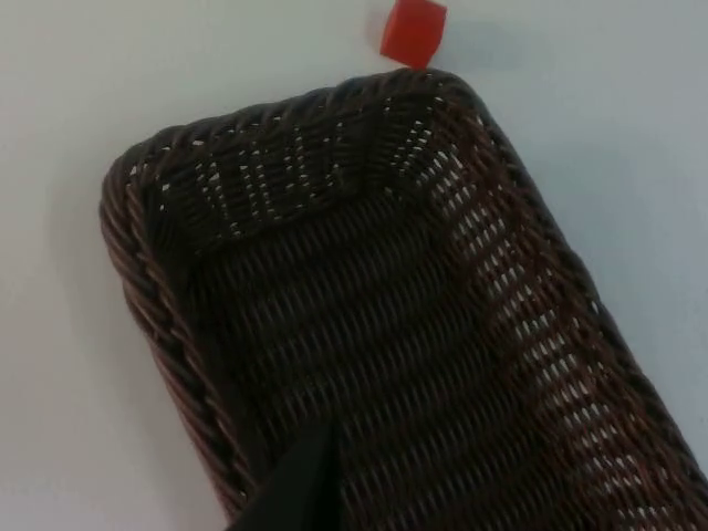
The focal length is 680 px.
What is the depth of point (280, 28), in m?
0.397
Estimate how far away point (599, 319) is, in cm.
31.7
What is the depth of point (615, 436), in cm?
32.1
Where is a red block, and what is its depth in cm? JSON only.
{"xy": [413, 31], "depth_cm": 39.7}
